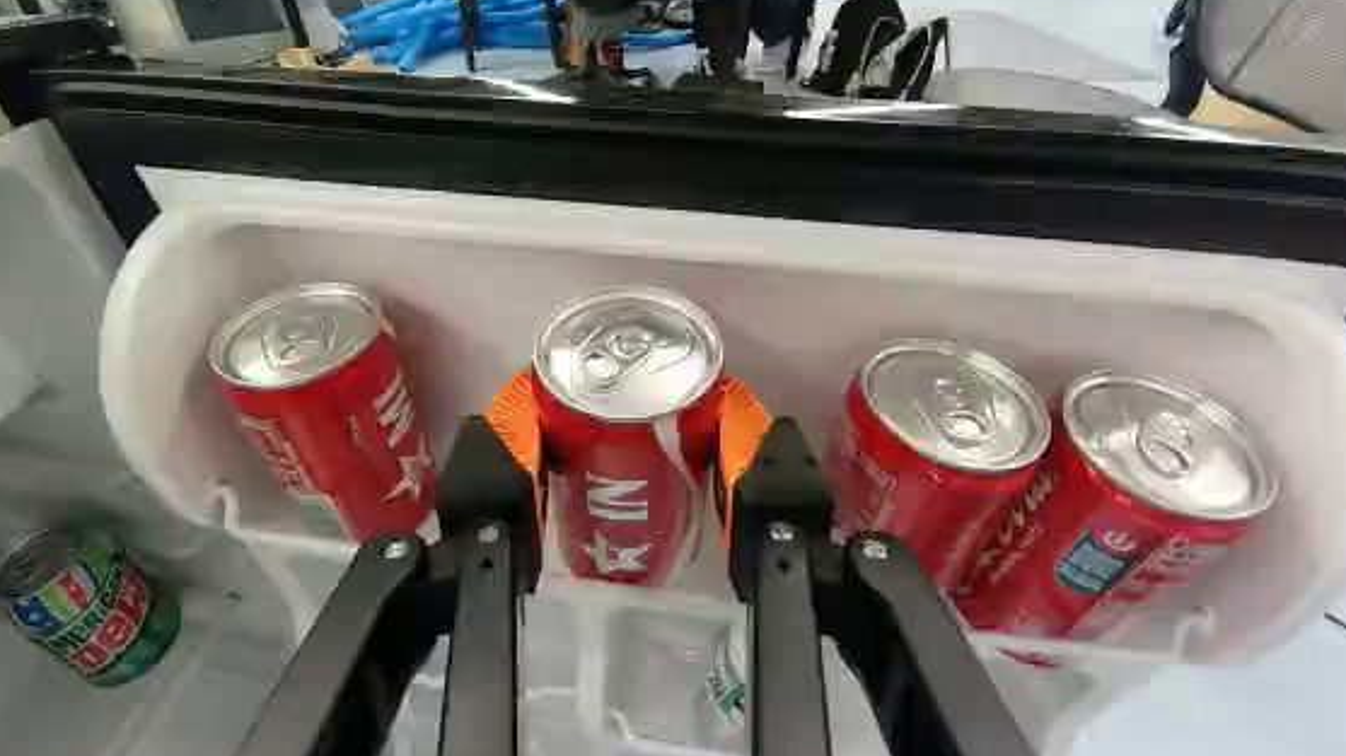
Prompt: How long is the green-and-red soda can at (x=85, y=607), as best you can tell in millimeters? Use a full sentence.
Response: Taking its longest dimension, the green-and-red soda can at (x=85, y=607) measures about 122 mm.

